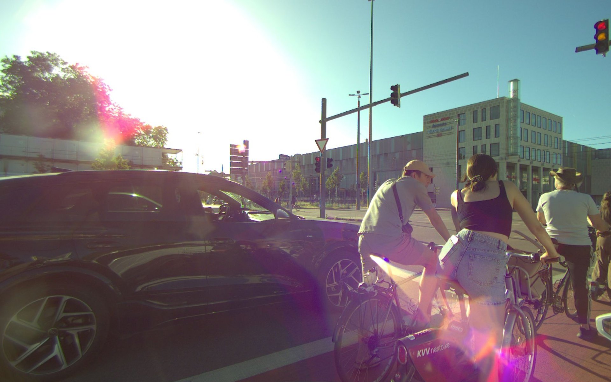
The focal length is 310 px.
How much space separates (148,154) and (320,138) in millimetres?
36331

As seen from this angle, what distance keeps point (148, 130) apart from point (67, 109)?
1856cm

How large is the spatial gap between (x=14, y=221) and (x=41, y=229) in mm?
191

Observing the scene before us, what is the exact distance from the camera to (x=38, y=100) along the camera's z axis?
46679 millimetres

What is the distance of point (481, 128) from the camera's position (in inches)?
2488

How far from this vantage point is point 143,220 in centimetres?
279

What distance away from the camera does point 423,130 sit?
73.9 meters

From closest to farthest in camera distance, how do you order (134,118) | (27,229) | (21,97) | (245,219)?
(27,229) → (245,219) → (21,97) → (134,118)

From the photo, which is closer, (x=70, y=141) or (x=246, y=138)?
(x=246, y=138)

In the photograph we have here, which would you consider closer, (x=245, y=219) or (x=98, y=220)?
(x=98, y=220)

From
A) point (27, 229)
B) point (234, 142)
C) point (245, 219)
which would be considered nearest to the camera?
point (27, 229)

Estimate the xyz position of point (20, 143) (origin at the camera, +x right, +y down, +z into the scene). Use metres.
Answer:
(-34.45, -5.73, 37.56)

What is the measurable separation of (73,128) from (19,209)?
178 ft

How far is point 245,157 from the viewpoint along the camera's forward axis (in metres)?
33.3

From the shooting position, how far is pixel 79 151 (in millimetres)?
40679

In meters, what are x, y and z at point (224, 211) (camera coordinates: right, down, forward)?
(-1.16, 0.24, 4.37)

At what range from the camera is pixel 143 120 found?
66.7 metres

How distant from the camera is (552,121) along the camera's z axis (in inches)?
2853

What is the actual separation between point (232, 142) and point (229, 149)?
759mm

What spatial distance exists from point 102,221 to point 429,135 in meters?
77.0

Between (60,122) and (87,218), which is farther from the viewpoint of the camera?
(60,122)

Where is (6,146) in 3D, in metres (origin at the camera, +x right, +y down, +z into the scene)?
(-35.53, -5.31, 36.94)

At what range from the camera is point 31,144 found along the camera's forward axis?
38107 mm
